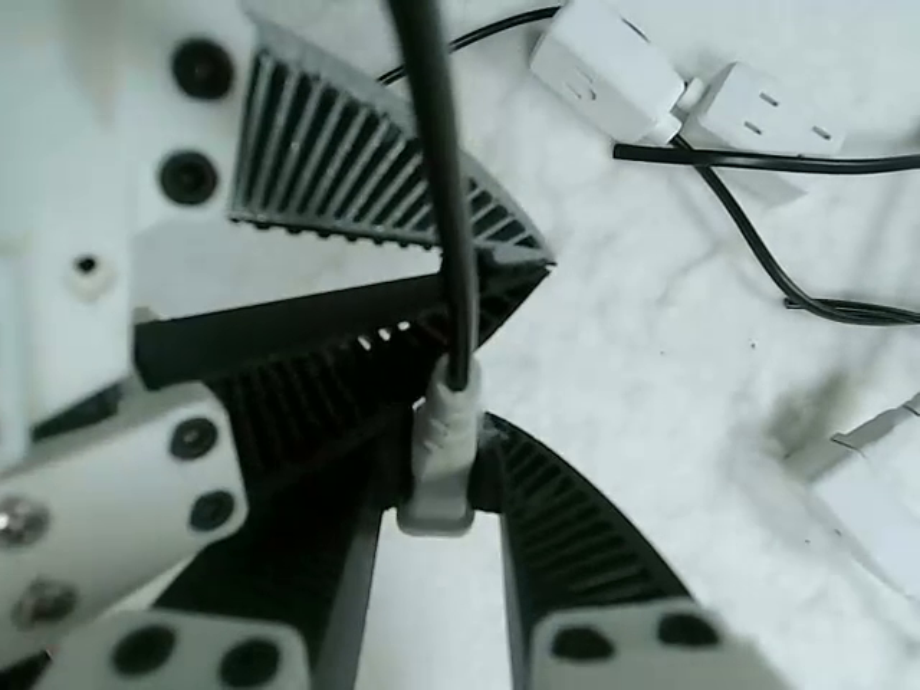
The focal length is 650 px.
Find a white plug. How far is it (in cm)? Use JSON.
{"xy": [434, 495], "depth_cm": 12.2}
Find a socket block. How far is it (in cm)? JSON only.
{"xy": [604, 66], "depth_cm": 21.6}
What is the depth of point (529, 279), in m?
0.133
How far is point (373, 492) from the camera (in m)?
0.110
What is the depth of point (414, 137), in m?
0.100
